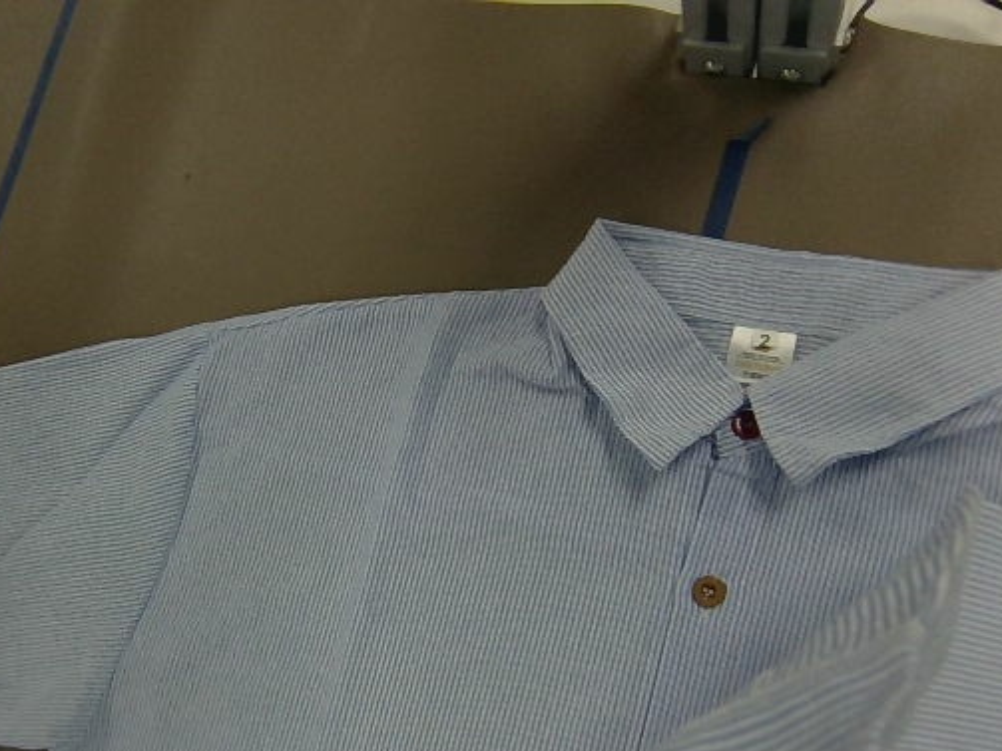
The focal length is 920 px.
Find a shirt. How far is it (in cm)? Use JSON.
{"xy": [327, 582], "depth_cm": 43.1}
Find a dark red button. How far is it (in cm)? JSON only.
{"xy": [744, 423], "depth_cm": 38.7}
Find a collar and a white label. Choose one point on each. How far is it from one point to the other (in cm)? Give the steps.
Collar: at (911, 343), depth ~ 36.3 cm
White label: at (761, 353), depth ~ 39.1 cm
Difference across the image ~ 4.9 cm
Depth difference = 39.1 - 36.3 = 2.8 cm
Straight-line distance = sqrt(difference across the image**2 + depth difference**2) = sqrt(4.9**2 + 2.8**2) = 5.6 cm
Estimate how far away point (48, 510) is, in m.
0.486
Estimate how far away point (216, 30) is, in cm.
51.2
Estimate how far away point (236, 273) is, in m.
0.479
